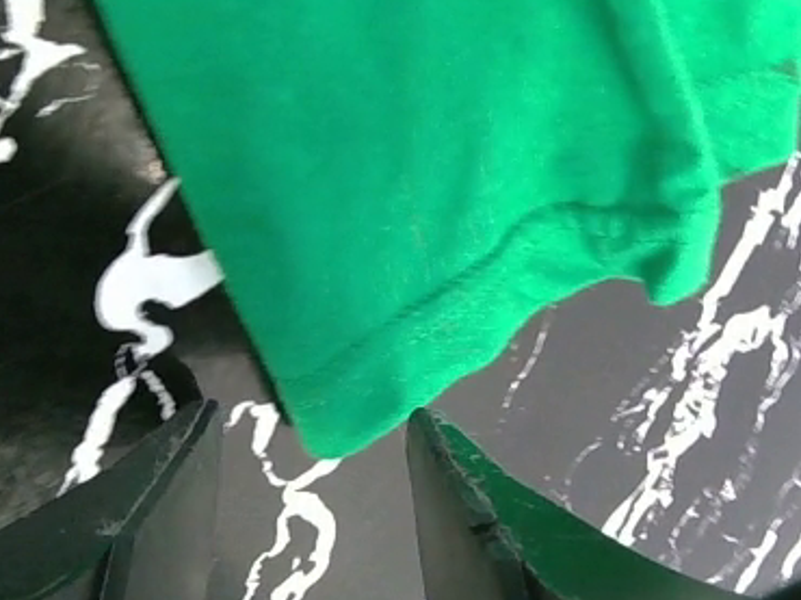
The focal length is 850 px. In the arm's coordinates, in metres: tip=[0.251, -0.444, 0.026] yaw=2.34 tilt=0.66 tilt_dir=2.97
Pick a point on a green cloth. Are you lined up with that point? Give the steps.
Green cloth: at (457, 57)
Where the gripper would land if lowered straight down: (283, 407)
Error right in the image ≈ 0.033 m
Error up in the image ≈ 0.060 m
Image right, in the arm's axes = (cos(yaw), sin(yaw)) = (cos(2.34), sin(2.34)) = (-0.696, 0.718)
Image up, in the arm's axes = (-sin(yaw), cos(yaw)) = (-0.718, -0.696)
Move = error right × image right + error up × image up = 0.033 × (-0.696, 0.718) + 0.060 × (-0.718, -0.696) = (-0.066, -0.018) m
Target = tip + move = (0.251, -0.444) + (-0.066, -0.018) = (0.185, -0.462) m
Distance to move = √((-0.066)² + (-0.018)²) = 0.068 m
Lined up (within 0.02 m)? 0.068 ≥ 0.02, so no
